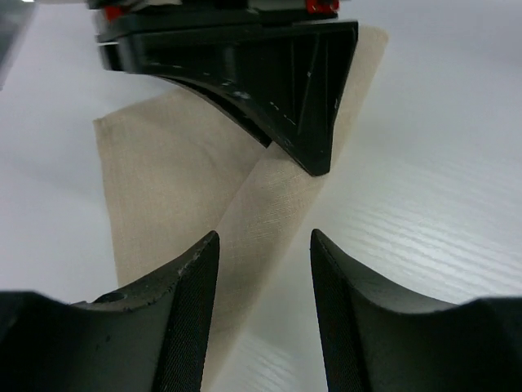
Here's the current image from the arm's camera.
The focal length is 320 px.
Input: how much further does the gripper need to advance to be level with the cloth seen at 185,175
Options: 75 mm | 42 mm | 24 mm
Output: 75 mm
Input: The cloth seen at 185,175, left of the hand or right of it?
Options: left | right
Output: left
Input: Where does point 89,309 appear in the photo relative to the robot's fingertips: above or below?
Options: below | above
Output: below
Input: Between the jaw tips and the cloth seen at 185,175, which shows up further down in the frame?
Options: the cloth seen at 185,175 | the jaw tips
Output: the jaw tips
